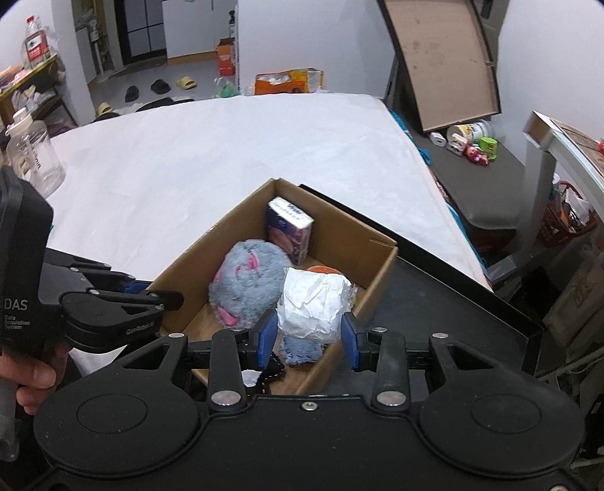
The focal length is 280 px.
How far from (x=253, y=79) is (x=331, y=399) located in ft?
5.502

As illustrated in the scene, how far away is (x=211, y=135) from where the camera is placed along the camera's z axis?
1.743 feet

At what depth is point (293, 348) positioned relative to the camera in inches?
10.02

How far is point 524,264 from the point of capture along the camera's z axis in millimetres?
573

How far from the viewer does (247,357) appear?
0.304ft

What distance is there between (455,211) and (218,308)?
41.5cm

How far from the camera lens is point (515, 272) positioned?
0.599 meters

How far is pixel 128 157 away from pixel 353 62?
4.553ft

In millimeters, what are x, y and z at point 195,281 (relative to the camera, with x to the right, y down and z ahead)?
(-114, 32, 264)

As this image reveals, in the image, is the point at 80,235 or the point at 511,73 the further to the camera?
the point at 511,73

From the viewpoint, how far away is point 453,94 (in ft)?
2.039

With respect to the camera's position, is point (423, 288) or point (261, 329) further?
point (423, 288)

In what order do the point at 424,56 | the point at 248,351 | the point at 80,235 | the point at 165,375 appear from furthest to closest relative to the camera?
the point at 424,56
the point at 80,235
the point at 248,351
the point at 165,375

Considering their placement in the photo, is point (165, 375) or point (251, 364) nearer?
point (165, 375)

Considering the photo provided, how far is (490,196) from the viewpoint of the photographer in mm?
531

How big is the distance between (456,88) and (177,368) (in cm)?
86.0

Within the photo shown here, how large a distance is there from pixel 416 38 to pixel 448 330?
69.1cm

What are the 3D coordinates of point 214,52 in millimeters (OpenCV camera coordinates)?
(-883, -1840, 2037)

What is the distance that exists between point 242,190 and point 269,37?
1284 mm

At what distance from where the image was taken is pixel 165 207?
0.402 metres

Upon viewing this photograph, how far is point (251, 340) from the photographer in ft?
0.322

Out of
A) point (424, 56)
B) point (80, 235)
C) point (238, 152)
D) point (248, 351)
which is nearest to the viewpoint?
point (248, 351)

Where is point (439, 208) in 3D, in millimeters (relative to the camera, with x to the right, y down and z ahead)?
(219, -69, 433)
